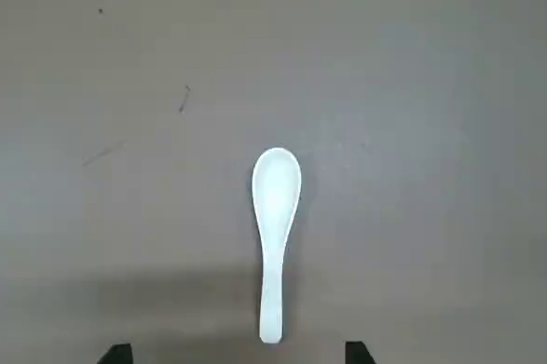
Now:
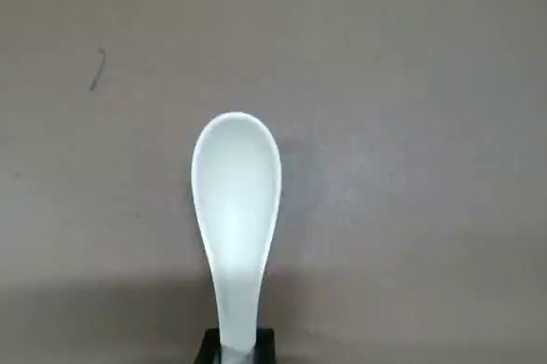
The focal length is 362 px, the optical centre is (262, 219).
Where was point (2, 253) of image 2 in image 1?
[125, 209]
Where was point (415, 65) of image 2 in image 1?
[375, 101]
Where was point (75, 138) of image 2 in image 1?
[168, 142]
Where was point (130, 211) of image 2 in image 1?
[201, 186]
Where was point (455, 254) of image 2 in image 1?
[393, 217]
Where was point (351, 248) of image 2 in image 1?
[331, 211]
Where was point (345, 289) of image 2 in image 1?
[326, 235]
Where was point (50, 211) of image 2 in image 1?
[154, 185]
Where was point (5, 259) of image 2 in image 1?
[127, 213]
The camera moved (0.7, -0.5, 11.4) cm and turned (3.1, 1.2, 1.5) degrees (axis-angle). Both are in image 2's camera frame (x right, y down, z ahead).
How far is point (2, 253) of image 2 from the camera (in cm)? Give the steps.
In image 1: (125, 209)
Lens distortion: small
Corrected for the turn = (125, 209) rotated by (-3.1, -1.2, -1.5) degrees = (116, 232)
Disparity in x = 116 − 2 = 114 px
Pixels from centre = 116 − 262 = -146 px
Depth = (focal length × move right − pixels from centre × move ahead) ÷ disparity = (362 × 0.7 − (-146) × 11.4) ÷ 114 = (253.4 − (-1664.4)) ÷ 114 = 1917.8 ÷ 114 = 16.8 cm
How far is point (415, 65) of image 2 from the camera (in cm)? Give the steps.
In image 1: (375, 101)
Lens distortion: small
Corrected for the turn = (375, 101) rotated by (-3.1, -1.2, -1.5) degrees = (362, 120)
Disparity in y = 120 − 65 = 55 px
Pixels from centre = 120 − 219 = -99 px
Depth = (focal length × move down − pixels from centre × move ahead) ÷ disparity = (362 × (-0.5) − (-99) × 11.4) ÷ 55 = (-181 − (-1128.6)) ÷ 55 = 947.6 ÷ 55 = 17.2 cm
